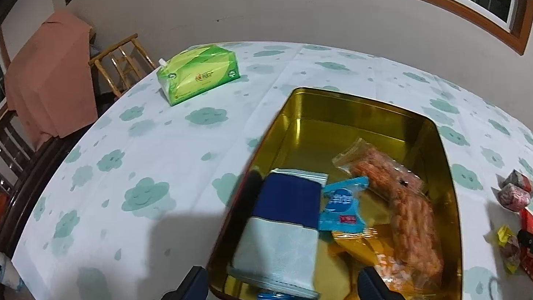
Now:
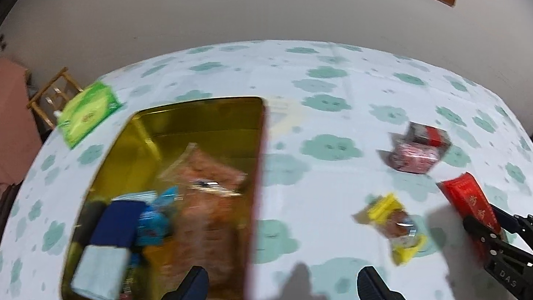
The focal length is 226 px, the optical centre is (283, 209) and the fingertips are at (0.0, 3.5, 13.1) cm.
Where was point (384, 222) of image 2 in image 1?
[504, 245]
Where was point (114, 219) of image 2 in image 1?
[284, 195]
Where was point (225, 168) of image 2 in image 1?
[403, 171]
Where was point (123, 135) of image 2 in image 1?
[285, 105]
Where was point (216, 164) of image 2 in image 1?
[393, 165]
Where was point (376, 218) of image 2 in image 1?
[501, 240]
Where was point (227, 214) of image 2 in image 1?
[430, 215]
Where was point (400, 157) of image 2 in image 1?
[509, 197]
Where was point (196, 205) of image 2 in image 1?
[411, 201]
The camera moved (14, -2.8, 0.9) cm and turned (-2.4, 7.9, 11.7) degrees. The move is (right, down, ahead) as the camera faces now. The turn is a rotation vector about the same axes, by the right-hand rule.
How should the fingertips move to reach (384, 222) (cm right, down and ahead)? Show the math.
Match in image 1: (504, 245)
Lens distortion: too large to triangulate
Depth by eye ≈ 18.3 cm
Right of the camera ≈ 8.9 cm
Down from the camera ≈ 1.2 cm
Offset = (right, down, depth) − fingertips = (8.9, 1.2, 18.3) − (0.0, 3.5, 13.1) = (8.9, -2.3, 5.2) cm
Would closing now pinch that exact spot? no
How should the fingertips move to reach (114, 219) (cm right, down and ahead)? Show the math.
Match in image 1: (284, 195)
Lens distortion: too large to triangulate
Depth by eye ≈ 17.6 cm
Right of the camera ≈ -16.6 cm
Down from the camera ≈ 1.1 cm
Offset = (right, down, depth) − fingertips = (-16.6, 1.1, 17.6) − (0.0, 3.5, 13.1) = (-16.6, -2.4, 4.5) cm
Would closing now pinch that exact spot? no
